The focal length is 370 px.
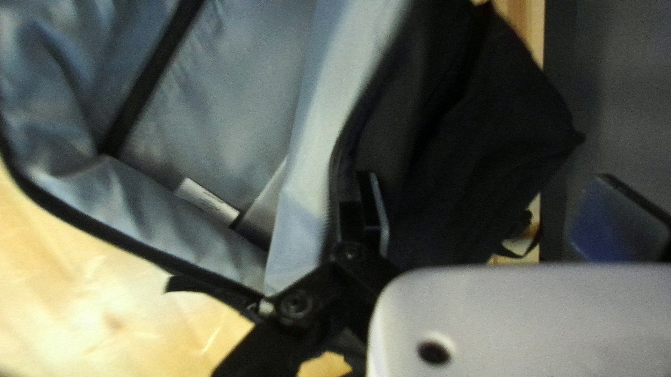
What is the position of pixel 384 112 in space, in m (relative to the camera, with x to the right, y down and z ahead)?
(0.025, -0.031, 0.164)

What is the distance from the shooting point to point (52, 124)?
20.9cm

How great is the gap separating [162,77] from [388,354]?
0.799 ft

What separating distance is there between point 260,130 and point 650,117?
1.490 feet

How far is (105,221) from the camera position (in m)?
0.23

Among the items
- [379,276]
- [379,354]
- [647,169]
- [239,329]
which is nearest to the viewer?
[379,354]

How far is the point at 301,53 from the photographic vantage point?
26.7cm

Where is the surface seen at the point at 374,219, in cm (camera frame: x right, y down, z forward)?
(1.6, 1.3, 12.8)

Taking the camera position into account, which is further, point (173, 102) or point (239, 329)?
point (239, 329)

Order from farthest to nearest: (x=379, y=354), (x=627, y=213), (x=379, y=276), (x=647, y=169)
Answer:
(x=647, y=169) → (x=627, y=213) → (x=379, y=276) → (x=379, y=354)

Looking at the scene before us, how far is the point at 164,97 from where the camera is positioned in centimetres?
25.7

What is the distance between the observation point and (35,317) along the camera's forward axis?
0.955 ft

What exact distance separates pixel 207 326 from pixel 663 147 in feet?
1.77

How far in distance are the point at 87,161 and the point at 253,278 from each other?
14.1cm

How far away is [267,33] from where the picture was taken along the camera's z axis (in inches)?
10.12

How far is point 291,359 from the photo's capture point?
8.7 centimetres

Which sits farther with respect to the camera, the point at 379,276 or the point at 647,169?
the point at 647,169

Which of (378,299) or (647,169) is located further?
(647,169)

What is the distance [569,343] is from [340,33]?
130 mm

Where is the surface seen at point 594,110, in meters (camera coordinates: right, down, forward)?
(0.341, -0.092, 0.469)

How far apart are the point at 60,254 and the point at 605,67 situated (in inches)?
23.56

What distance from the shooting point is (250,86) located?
268mm

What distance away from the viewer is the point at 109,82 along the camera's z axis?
233 mm
